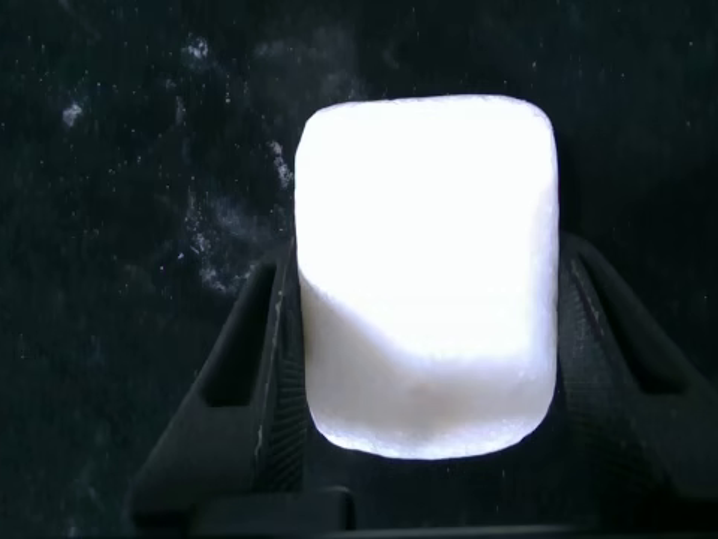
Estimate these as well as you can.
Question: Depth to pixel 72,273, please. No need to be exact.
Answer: 5 in.

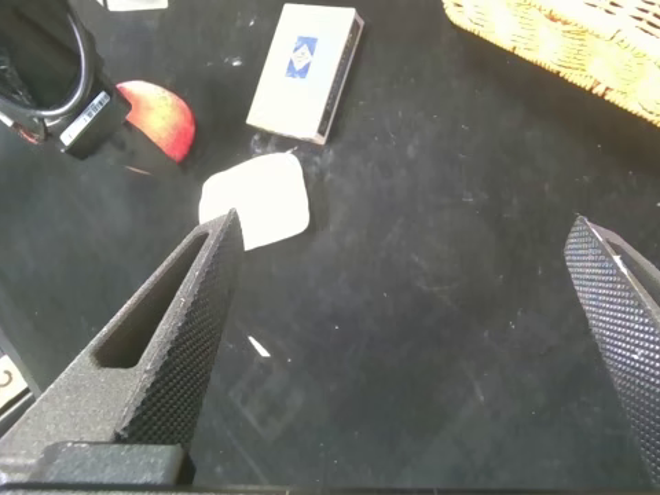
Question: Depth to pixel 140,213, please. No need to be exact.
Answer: 16 in.

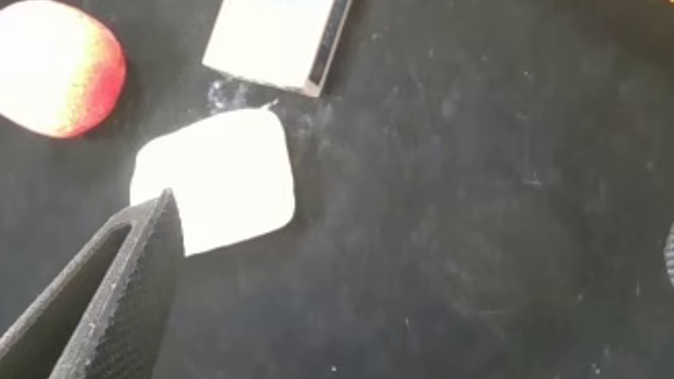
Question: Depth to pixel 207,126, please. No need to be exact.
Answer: 14 in.

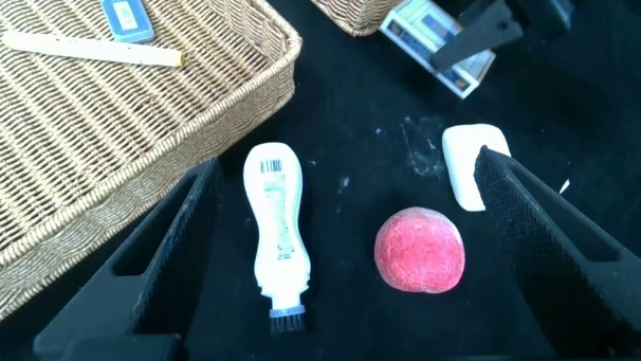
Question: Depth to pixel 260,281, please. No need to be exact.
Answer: 10 in.

